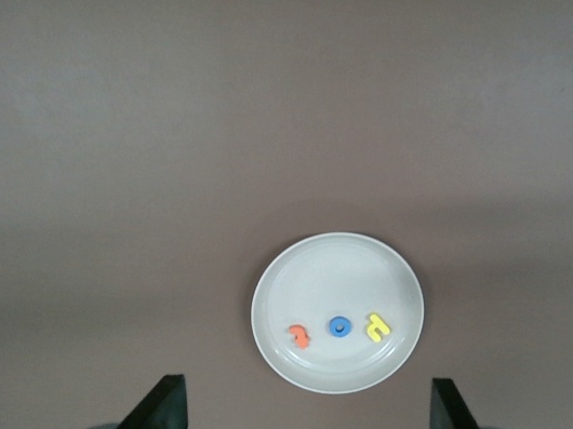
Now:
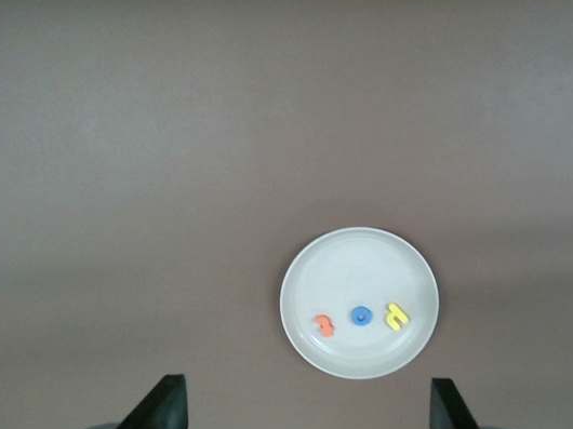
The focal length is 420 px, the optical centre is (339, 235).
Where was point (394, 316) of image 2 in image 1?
[375, 327]
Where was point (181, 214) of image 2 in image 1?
[138, 211]
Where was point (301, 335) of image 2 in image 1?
[273, 347]
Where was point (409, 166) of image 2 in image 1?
[397, 166]
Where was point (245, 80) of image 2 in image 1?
[216, 60]
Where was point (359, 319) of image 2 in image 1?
[337, 330]
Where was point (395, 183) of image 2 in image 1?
[381, 184]
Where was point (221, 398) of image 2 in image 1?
hidden
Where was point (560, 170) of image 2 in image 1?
[557, 176]
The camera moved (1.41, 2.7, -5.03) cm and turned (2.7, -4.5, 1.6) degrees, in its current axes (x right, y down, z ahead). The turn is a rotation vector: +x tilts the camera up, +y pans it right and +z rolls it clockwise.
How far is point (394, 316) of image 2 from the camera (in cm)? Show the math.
Same point in image 1: (375, 327)
Lens distortion: small
With the camera's turn undone = (375, 327) rotated by (-2.7, 4.5, -1.6) degrees = (412, 348)
Shift in y = 348 - 316 = 32 px
Pixels from centre = 348 - 235 = 113 px
Depth = (focal length * move down - pixels from centre * move ahead) / shift = (420 * 2.7 - 113 * (-5.03)) / 32 = (1134 - (-568.39)) / 32 = 1702.39 / 32 = 53.2 cm
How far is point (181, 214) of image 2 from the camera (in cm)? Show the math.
Same point in image 1: (138, 211)
Lens distortion: small
With the camera's turn undone = (138, 211) rotated by (-2.7, 4.5, -1.6) degrees = (177, 236)
Shift in y = 236 - 214 = 22 px
Pixels from centre = 236 - 235 = 1 px
Depth = (focal length * move down - pixels from centre * move ahead) / shift = (420 * 2.7 - 1 * (-5.03)) / 22 = (1134 - (-5.03)) / 22 = 1139.03 / 22 = 51.8 cm
